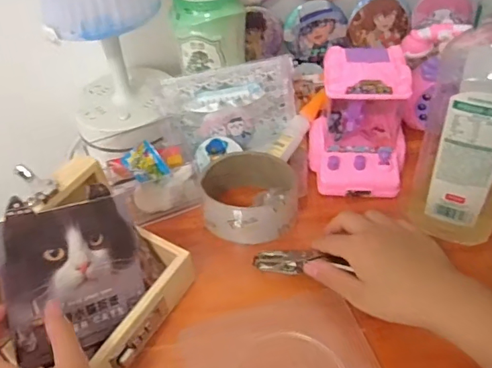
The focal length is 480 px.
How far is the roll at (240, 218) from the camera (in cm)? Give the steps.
Edges: (201, 197), (298, 197)
True size ≈ 9.6 cm
Apparent size = 298 − 201 = 97 px
Depth = focal length × true size / apparent size = 480 × 9.6 / 97 = 47.5 cm
